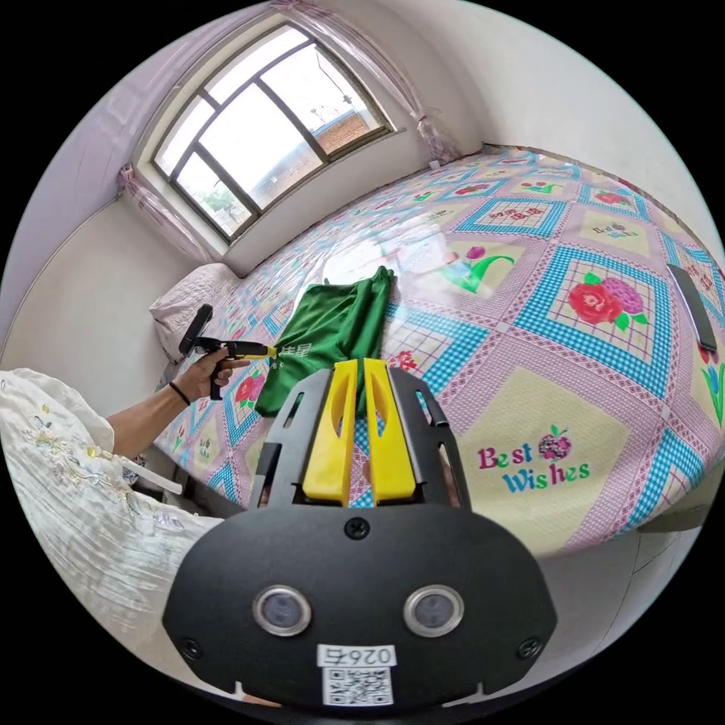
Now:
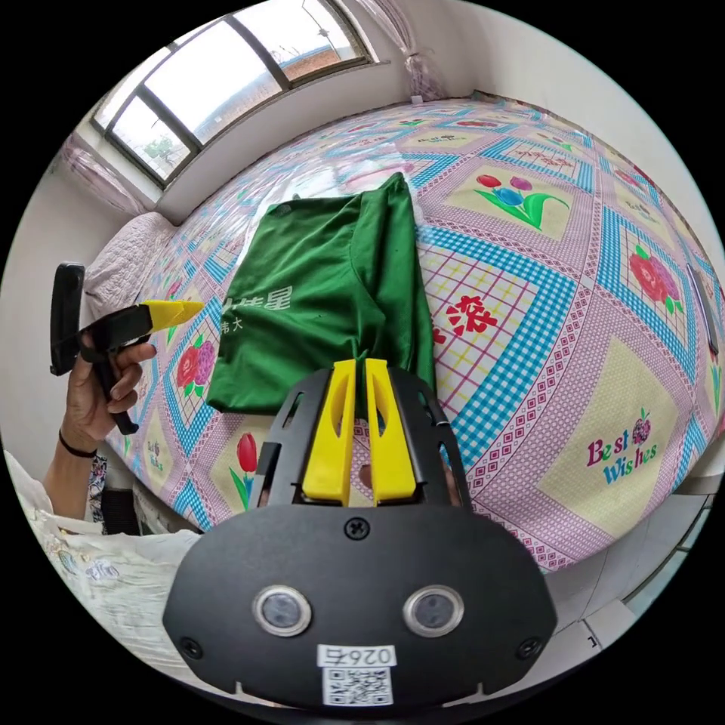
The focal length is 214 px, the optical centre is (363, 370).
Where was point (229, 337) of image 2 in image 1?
[273, 370]
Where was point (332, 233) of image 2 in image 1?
[339, 312]
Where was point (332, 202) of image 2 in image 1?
[343, 289]
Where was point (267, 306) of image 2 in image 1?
[296, 354]
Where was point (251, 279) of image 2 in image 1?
[290, 336]
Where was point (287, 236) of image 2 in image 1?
[315, 310]
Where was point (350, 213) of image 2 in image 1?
[351, 298]
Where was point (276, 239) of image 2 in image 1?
[308, 312]
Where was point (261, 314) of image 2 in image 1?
[293, 359]
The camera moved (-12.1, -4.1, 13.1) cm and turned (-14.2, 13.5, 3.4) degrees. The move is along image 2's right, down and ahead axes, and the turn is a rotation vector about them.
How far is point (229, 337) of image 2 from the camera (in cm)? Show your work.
Same point in image 1: (273, 370)
Lens distortion: too large to triangulate
Estimated depth: about 26.0 cm
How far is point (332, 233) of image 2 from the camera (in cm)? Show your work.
Same point in image 1: (339, 312)
Lens distortion: too large to triangulate
Estimated depth: about 26.8 cm
